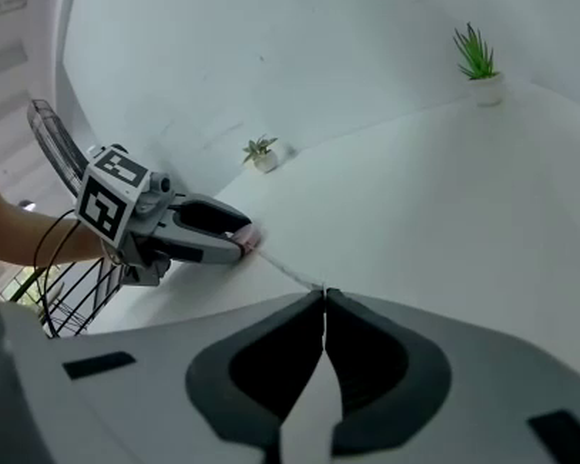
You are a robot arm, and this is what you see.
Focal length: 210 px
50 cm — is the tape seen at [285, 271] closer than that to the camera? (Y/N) Y
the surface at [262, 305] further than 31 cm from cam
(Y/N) N
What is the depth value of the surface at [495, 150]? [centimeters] Around 15.4 cm.
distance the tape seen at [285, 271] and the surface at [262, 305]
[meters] I get 0.040 m.
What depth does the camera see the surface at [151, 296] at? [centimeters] 33.5 cm.
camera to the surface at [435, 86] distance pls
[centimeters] 28.5 cm or so.
